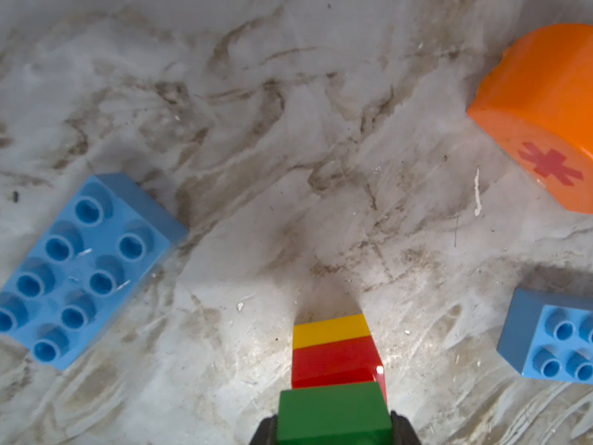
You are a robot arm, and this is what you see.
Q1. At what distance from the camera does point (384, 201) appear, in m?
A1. Approx. 0.132 m.

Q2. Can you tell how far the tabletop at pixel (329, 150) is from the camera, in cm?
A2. Approx. 13.0 cm.

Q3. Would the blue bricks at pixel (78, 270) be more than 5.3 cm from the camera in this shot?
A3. Yes.

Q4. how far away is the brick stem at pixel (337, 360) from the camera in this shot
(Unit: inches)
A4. Approx. 4.5 in.

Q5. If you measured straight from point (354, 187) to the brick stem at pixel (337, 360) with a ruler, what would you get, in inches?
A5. Approx. 2.5 in.

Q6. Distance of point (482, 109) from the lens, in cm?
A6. Approx. 11.5 cm.

